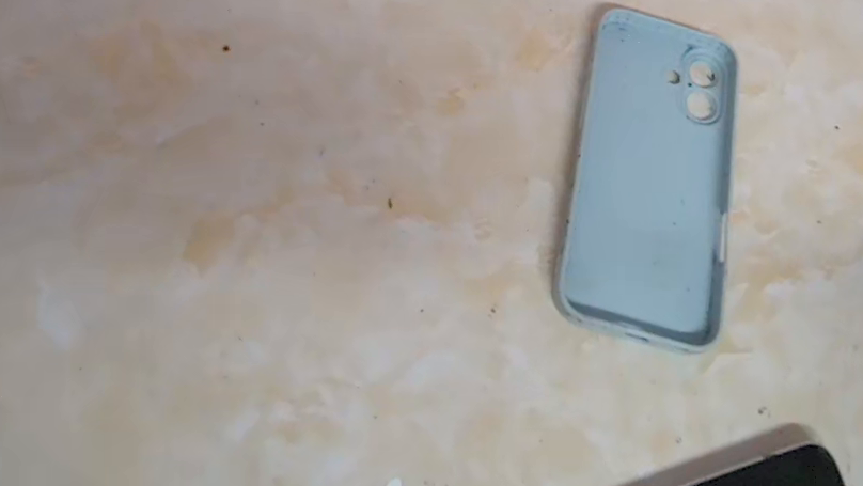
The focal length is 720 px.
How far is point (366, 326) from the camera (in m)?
0.28
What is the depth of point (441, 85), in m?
0.33
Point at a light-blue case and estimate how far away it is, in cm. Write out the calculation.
Location: (650, 182)
Edge pixels: (633, 336), (676, 23)
Size in the image = √((676 - 633)² + (336 - 23)²) = 316 px
Physical size ≈ 15.2 cm
Depth = focal length · physical size / size in the image = 720 · 15.2 / 316 = 34.6 cm
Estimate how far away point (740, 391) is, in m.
0.31
